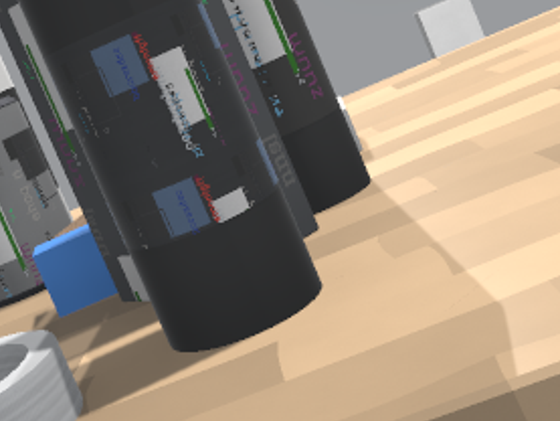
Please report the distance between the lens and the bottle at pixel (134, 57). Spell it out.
Three hundred forty-two millimetres.
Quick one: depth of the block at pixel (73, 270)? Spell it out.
Five hundred one millimetres.
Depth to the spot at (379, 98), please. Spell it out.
Seven hundred ninety millimetres.
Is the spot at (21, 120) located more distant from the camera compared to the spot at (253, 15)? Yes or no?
Yes.
